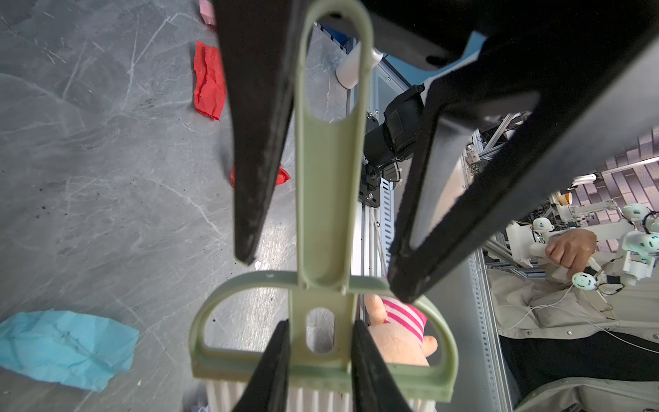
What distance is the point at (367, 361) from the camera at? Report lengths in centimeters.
6.9
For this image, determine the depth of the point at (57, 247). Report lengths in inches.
6.9
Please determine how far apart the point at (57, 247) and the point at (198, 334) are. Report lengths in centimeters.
17.5
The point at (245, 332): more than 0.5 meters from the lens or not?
no
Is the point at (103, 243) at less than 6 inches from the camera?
no
